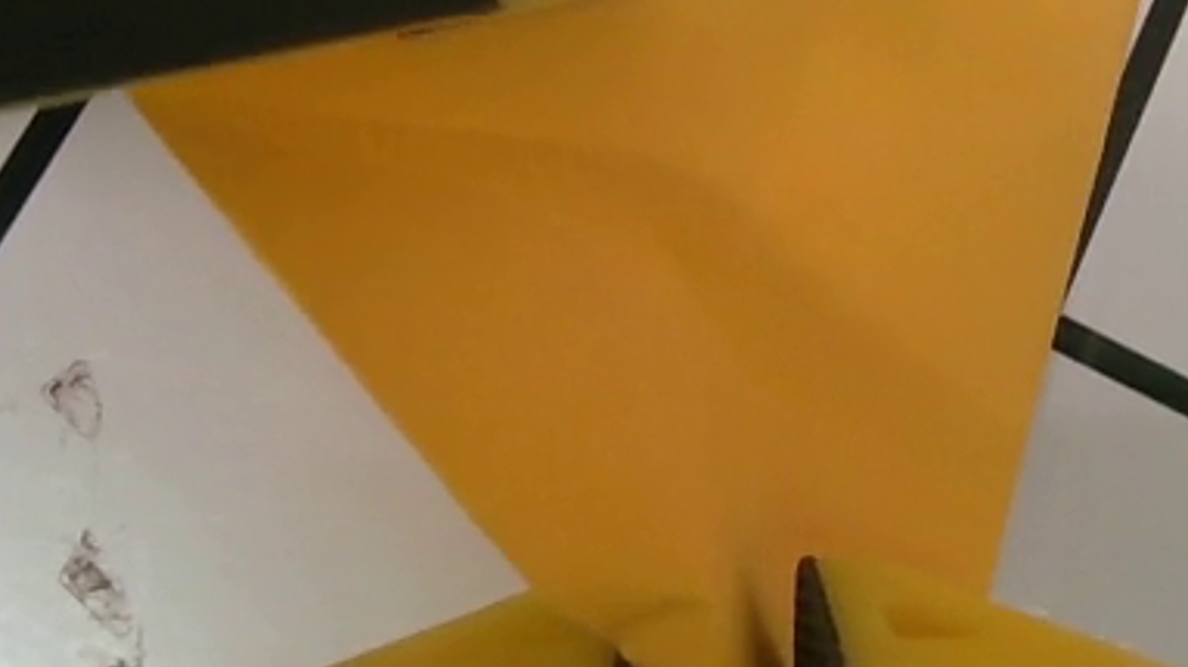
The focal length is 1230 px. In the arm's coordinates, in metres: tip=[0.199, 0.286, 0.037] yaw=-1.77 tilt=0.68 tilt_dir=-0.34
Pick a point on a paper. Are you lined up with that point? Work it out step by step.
Paper: pixel (801, 196)
Where the gripper would land, going straight down: (698, 584)
Gap right in the image ≈ 0.011 m
Gap up in the image ≈ 0.038 m
Image right, in the arm's axes = (cos(yaw), sin(yaw)) = (cos(-1.77), sin(-1.77)) = (-0.198, -0.980)
Image up, in the arm's axes = (-sin(yaw), cos(yaw)) = (0.980, -0.198)
Move = gap right * image right + gap up * image up = 0.011 * (-0.198, -0.980) + 0.038 * (0.980, -0.198) = (0.035, -0.018) m
New position = tip + move = (0.199, 0.286) + (0.035, -0.018) = (0.234, 0.268) m
Distance to move = sqrt(0.035^2 + (-0.018)^2) = 0.039 m
Lined up (within 0.02 m)? 0.039 >= 0.02, so no
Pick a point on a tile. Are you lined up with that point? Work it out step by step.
Tile: pixel (88, 584)
Where the gripper would land, going straight down: (698, 584)
Gap right in the image ≈ -0.058 m
Gap up in the image ≈ 0.001 m
Image right, in the arm's axes = (cos(yaw), sin(yaw)) = (cos(-1.77), sin(-1.77)) = (-0.198, -0.980)
Image up, in the arm's axes = (-sin(yaw), cos(yaw)) = (0.980, -0.198)
Move = gap right * image right + gap up * image up = -0.058 * (-0.198, -0.980) + 0.001 * (0.980, -0.198) = (0.012, 0.057) m
New position = tip + move = (0.199, 0.286) + (0.012, 0.057) = (0.211, 0.343) m
Distance to move = sqrt(0.012^2 + 0.057^2) = 0.058 m
Lined up (within 0.02 m)? 0.058 >= 0.02, so no
